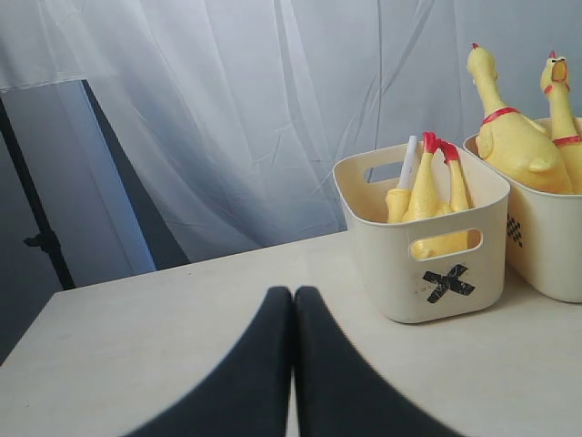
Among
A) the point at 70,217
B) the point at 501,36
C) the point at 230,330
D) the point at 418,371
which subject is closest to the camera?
the point at 418,371

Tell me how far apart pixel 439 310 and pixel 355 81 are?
45.0 centimetres

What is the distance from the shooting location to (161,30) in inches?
31.29

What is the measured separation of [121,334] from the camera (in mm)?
638

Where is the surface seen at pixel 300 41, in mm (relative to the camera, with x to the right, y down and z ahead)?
(18, -273, 782)

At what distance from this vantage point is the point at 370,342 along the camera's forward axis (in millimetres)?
524

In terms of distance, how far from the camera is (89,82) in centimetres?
87.5

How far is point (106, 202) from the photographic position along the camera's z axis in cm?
106.3

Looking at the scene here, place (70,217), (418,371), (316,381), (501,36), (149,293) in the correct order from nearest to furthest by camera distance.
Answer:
(316,381)
(418,371)
(149,293)
(501,36)
(70,217)

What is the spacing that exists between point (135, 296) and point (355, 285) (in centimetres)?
35.5

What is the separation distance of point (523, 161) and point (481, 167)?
4.9cm

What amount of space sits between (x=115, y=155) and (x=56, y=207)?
212 millimetres

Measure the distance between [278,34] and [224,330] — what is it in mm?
498

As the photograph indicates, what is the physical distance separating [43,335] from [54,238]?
0.24 metres

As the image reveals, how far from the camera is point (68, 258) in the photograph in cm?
111.3

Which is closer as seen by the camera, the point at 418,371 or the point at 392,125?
the point at 418,371

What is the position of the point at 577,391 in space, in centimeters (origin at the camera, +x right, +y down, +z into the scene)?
(26.5, 17.7, 41.5)

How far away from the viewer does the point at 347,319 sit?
570 millimetres

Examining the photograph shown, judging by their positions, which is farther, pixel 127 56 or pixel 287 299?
pixel 127 56

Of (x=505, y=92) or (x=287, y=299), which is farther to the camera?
(x=505, y=92)

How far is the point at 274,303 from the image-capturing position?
104mm

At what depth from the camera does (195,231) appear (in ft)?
3.55

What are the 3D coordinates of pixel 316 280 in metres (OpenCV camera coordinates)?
(0.039, 0.122, 0.662)
